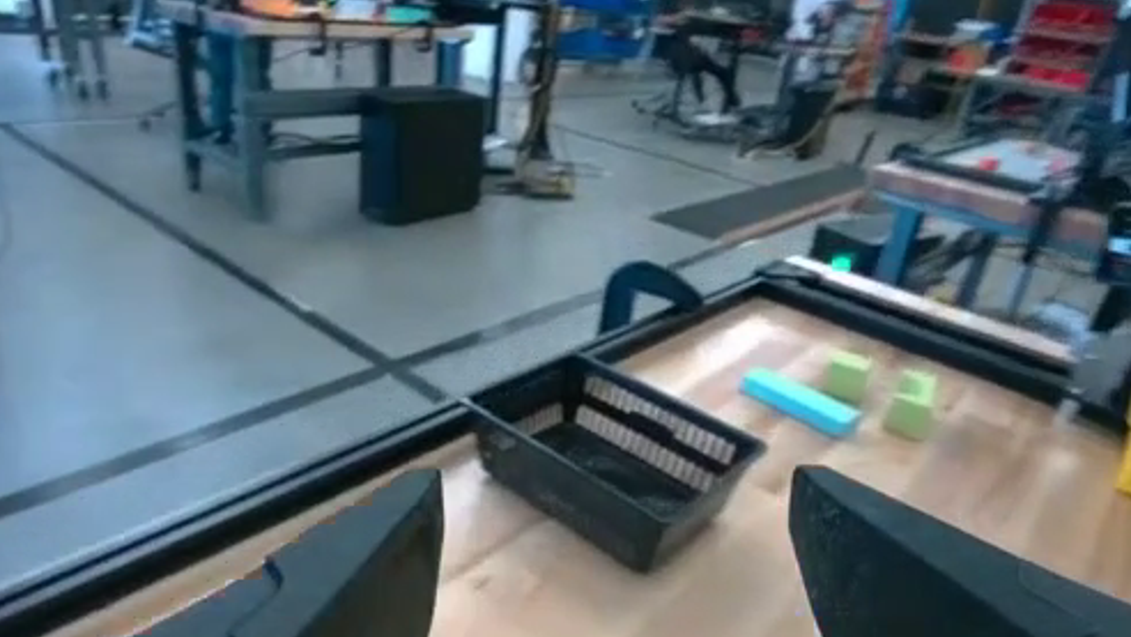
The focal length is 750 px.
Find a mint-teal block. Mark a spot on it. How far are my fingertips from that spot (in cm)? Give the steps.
Where the fingertips would meet: pixel (631, 505), depth ~ 11.0 cm
Mint-teal block: pixel (798, 401), depth ~ 59.3 cm
Ahead = object depth - fingertip depth = 59.3 - 11.0 = 48.3 cm
Right of the fingertips ~ 17.8 cm
Down from the fingertips ~ 0.2 cm
Total distance = sqrt(ahead**2 + right**2 + down**2) = sqrt(48.3**2 + 17.8**2 + 0.2**2) = 51.5 cm
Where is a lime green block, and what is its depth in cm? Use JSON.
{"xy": [911, 410], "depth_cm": 58.4}
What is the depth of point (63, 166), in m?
3.59
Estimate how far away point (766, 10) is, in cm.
491.6
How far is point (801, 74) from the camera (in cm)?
507.3
